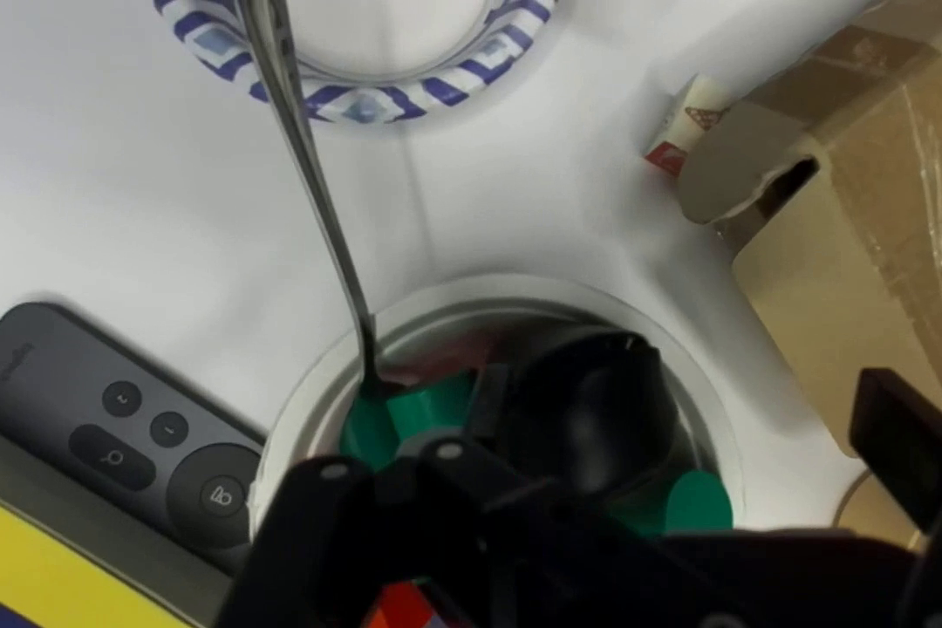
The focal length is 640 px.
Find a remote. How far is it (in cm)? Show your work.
Position in the image: (112, 419)
Edges: (91, 488), (162, 372)
Size in the image = √((162 − 91)² + (488 − 372)²) = 136 px
Real size ≈ 4.8 cm
Depth = focal length × real size ÷ size in the image = 640 × 4.8 ÷ 136 = 22.6 cm
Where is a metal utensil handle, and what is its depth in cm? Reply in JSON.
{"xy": [317, 183], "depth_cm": 17.9}
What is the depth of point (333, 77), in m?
0.24
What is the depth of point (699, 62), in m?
0.27
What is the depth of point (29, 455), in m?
0.23
